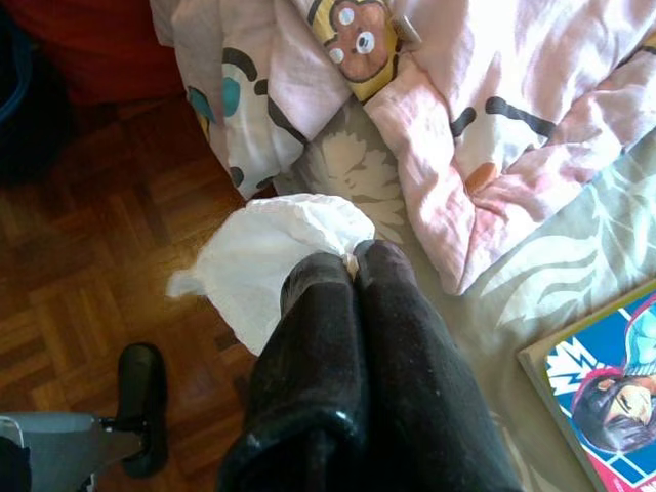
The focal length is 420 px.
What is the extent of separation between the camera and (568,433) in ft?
0.831

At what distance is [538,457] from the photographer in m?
0.268

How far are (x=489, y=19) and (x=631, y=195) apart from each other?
0.156 metres

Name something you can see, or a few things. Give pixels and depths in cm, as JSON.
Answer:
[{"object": "white tissue", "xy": [269, 261], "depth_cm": 12.2}]

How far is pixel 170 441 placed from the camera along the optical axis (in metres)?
0.664

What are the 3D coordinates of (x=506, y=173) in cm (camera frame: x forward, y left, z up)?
(26.2, -11.6, 4.5)

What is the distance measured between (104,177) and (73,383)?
352 millimetres

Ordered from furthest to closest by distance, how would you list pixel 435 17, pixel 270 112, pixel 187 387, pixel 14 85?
1. pixel 187 387
2. pixel 14 85
3. pixel 270 112
4. pixel 435 17

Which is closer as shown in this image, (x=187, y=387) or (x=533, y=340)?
(x=533, y=340)

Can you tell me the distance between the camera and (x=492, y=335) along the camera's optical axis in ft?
0.894

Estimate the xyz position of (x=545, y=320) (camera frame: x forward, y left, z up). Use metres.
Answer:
(0.267, -0.144, -0.050)

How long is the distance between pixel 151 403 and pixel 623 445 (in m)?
0.609

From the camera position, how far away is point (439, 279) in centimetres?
27.9

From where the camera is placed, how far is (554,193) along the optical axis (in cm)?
25.9

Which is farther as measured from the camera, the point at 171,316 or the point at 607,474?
the point at 171,316

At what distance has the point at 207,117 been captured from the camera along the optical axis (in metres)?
0.444

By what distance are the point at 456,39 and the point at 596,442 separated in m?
0.258

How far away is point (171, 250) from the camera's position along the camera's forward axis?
2.301ft
